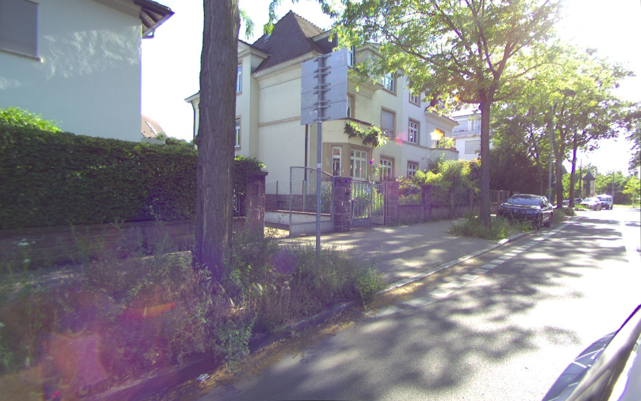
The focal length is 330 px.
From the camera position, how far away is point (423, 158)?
27.2m

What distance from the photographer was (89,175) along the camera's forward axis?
18.9 ft

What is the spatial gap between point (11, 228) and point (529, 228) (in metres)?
16.5

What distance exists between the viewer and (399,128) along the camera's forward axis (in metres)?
24.2

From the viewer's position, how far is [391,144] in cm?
2340

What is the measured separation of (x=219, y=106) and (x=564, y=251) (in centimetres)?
970

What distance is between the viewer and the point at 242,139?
2000 cm

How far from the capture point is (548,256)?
27.0ft

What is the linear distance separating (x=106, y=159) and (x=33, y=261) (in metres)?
1.94

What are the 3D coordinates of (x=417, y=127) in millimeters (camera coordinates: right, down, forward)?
(8166, -5330, 26734)

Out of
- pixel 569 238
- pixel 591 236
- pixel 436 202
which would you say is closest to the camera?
pixel 569 238

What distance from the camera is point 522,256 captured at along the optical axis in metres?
8.25

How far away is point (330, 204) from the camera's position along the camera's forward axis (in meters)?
11.0

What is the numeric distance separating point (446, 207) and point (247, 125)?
1223cm

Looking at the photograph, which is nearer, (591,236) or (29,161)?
(29,161)

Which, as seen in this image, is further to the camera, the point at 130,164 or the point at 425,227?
the point at 425,227

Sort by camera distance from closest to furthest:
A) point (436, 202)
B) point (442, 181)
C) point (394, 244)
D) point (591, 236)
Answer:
point (394, 244)
point (591, 236)
point (436, 202)
point (442, 181)

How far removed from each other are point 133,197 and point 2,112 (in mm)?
3951

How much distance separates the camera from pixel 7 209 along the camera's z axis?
5029 mm

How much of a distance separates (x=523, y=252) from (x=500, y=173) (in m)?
26.3

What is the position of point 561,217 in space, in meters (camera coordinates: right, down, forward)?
(15.33, 1.22, 20.75)

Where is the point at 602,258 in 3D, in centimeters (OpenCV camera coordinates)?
(703, 145, 813)

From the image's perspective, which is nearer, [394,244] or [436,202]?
[394,244]
